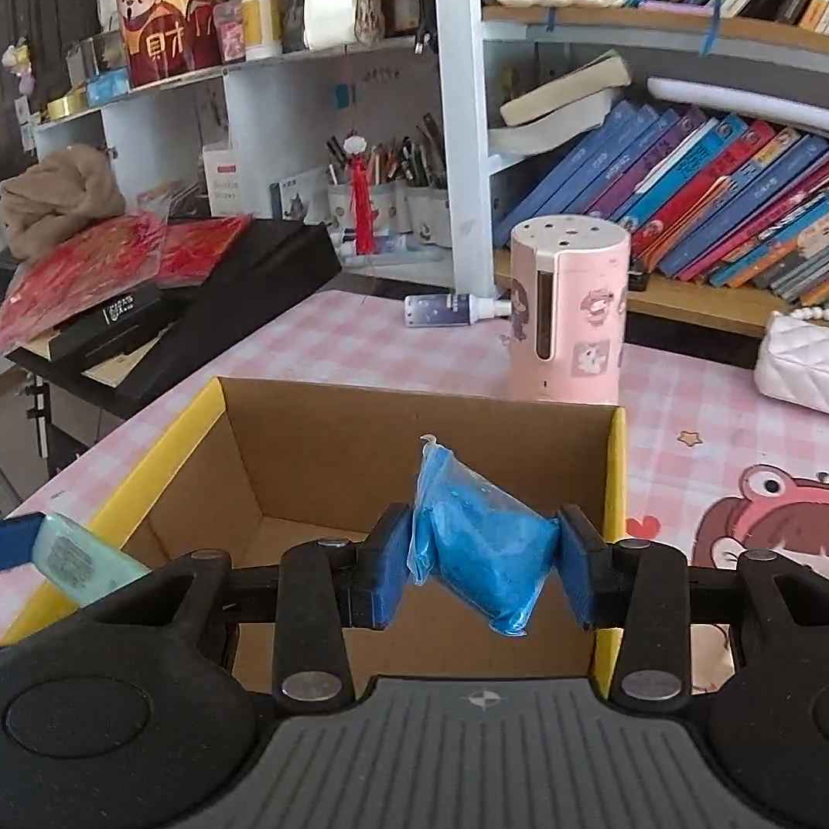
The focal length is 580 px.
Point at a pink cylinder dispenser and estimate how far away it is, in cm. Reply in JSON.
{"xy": [568, 263], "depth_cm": 34.9}
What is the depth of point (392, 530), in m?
0.113
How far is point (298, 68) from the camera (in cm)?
79.3
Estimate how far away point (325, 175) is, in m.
0.868
